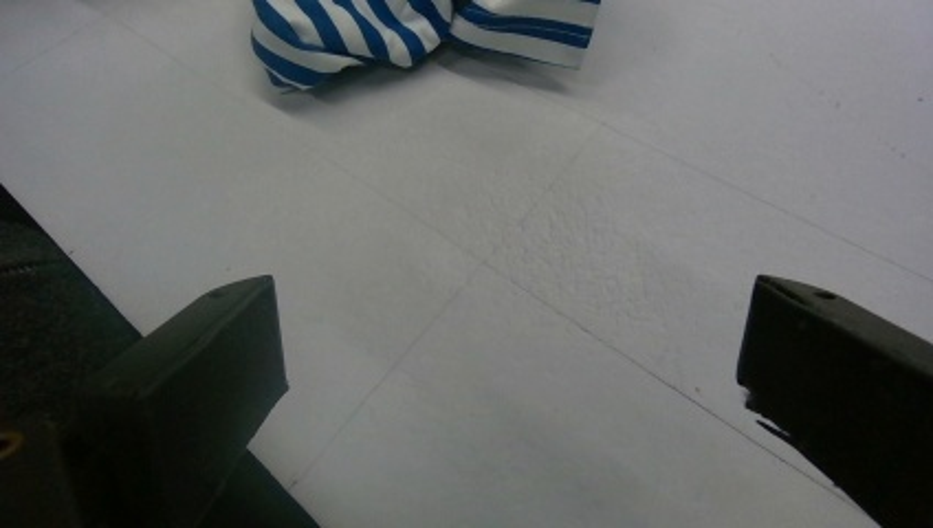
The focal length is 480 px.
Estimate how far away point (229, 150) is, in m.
0.24
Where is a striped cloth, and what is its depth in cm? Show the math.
Position in the image: (320, 38)
Edges: (254, 45), (586, 45)
Apparent span = 586 - 254 = 332 px
Actual span ≈ 15.9 cm
Depth = focal length * actual span / apparent span = 480 * 15.9 / 332 = 23.0 cm
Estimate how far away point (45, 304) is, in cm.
19.9
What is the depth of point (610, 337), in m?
0.18
